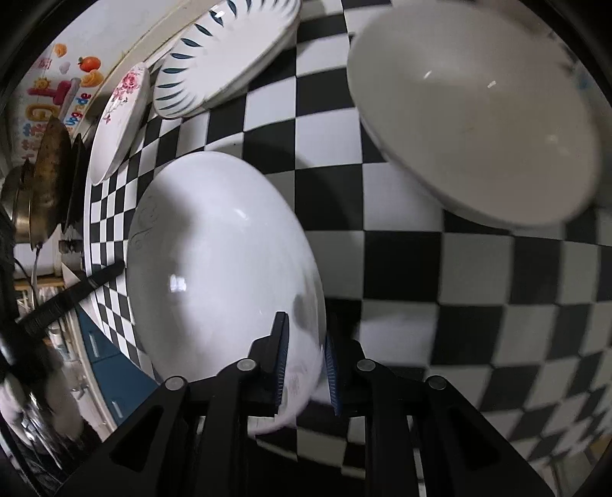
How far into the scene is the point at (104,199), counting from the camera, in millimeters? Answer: 290 millimeters
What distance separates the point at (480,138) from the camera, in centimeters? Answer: 9.6 centimeters
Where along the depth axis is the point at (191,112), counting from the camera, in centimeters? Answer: 17.3 centimeters
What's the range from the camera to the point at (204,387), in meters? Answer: 0.070 meters
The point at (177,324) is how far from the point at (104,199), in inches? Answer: 11.5 inches
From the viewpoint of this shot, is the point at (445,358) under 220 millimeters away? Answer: Yep
